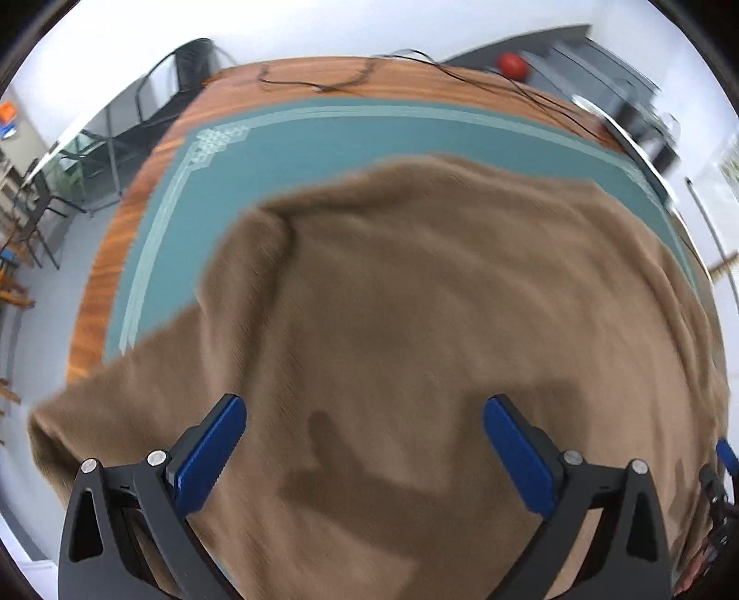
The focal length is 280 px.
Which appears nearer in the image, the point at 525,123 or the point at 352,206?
the point at 352,206

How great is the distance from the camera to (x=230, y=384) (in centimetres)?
14.9

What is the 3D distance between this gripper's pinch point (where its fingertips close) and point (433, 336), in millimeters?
54

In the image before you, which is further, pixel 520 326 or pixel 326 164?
pixel 326 164

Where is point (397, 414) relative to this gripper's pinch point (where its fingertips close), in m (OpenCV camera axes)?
(0.019, 0.018, 0.013)

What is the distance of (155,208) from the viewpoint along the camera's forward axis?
0.743 ft

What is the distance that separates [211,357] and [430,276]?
144 millimetres

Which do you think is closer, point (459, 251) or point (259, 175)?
point (459, 251)

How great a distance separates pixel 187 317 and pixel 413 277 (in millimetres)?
156

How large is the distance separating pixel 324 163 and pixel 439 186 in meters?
0.11

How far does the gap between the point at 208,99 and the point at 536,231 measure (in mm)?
517

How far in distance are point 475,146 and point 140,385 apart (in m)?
0.37

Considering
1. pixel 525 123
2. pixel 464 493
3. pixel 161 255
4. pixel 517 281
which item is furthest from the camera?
pixel 525 123

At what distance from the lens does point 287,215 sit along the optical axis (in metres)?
0.18

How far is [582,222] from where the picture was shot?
0.18 metres

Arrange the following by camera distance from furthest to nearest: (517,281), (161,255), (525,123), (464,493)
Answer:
(525,123), (161,255), (517,281), (464,493)

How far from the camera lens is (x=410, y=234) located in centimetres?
17.5

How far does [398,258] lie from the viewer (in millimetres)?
173

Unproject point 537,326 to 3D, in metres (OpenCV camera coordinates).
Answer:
(0.108, 0.006, 0.150)

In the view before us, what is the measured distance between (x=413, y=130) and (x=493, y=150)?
0.289 ft

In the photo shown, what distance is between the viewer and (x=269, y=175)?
0.23 meters

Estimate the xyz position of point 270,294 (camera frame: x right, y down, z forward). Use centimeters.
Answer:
(-5.7, -1.4, 16.5)

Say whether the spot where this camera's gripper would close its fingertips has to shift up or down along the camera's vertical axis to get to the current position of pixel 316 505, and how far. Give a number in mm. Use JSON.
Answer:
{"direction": "down", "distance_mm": 67}

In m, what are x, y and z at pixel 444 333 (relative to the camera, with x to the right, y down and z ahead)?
(0.046, 0.009, 0.157)

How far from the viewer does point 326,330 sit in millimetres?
162

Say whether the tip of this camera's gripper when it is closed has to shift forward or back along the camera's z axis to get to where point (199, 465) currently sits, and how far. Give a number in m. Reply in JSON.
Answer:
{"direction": "back", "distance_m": 0.064}

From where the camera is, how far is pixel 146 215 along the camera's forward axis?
22.5cm
